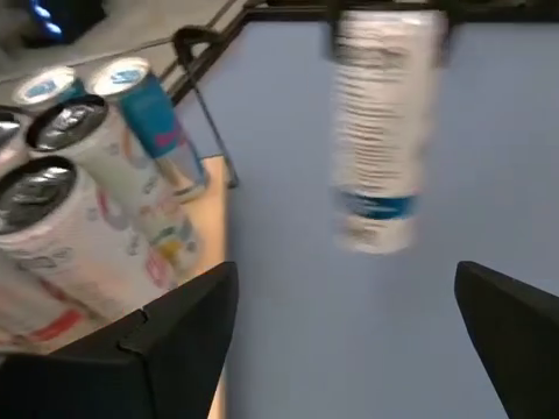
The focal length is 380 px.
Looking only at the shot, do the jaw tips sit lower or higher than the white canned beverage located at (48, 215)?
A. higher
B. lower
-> B
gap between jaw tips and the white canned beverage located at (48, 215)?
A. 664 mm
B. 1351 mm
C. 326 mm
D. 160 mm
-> D
